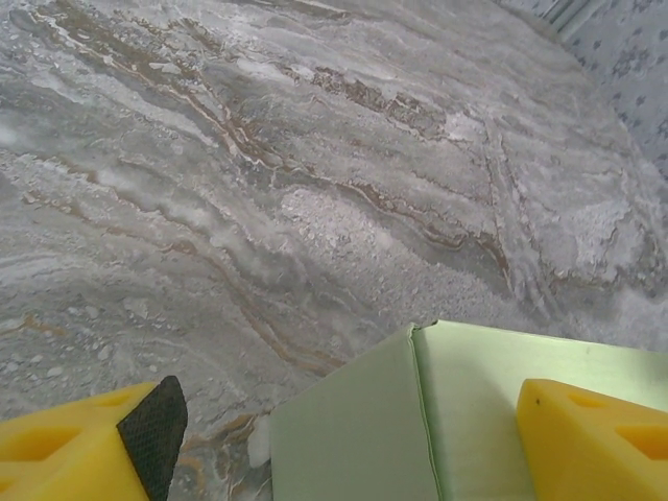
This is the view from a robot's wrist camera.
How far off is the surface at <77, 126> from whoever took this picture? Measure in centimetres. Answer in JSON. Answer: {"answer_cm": 18.9}
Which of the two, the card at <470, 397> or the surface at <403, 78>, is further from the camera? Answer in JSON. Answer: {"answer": "surface at <403, 78>"}
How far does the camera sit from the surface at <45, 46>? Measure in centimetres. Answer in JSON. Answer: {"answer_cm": 20.2}
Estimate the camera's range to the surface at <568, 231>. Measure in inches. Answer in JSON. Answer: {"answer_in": 13.7}
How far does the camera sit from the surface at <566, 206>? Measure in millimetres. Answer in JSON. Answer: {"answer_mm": 368}
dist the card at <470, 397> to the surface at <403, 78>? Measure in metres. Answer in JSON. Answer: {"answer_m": 0.309}
